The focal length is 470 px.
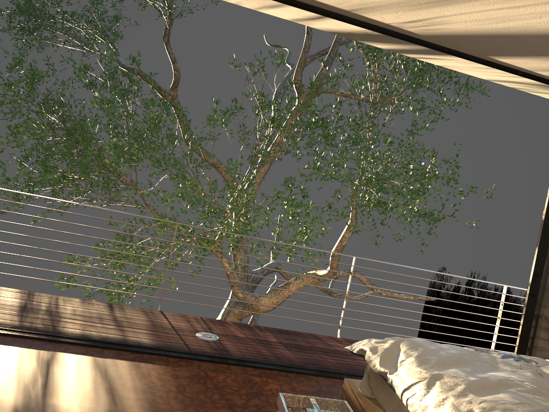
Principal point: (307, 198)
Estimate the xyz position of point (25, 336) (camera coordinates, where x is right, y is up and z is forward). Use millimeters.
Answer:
(-1728, -839, 2900)

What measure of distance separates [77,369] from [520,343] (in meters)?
3.11

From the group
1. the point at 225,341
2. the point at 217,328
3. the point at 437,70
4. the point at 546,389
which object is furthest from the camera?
the point at 437,70

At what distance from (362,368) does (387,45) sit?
2.61 metres

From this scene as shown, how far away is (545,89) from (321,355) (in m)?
2.93

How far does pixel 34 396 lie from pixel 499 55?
3422mm

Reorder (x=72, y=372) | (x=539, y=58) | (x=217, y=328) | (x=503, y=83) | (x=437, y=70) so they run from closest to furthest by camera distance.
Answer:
(x=72, y=372), (x=539, y=58), (x=217, y=328), (x=503, y=83), (x=437, y=70)

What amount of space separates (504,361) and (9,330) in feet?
9.54

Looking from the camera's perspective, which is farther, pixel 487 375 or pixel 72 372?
pixel 72 372

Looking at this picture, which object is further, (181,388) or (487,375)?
(181,388)

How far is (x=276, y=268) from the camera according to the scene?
44.2 feet

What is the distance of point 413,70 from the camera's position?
22.8 feet

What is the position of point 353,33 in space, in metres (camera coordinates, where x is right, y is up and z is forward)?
(0.37, 1.33, 3.81)

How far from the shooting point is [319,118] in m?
7.69

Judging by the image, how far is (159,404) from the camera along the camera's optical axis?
244 cm

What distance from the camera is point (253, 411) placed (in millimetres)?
2579

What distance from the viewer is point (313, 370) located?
3.39 metres

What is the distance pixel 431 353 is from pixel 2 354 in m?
2.31

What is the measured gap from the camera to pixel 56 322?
3253 mm

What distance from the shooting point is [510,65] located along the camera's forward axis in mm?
3482

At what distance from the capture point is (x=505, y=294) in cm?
482

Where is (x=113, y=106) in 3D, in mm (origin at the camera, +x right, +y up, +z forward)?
(-3615, 1724, 8847)

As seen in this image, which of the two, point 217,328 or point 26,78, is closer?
point 217,328
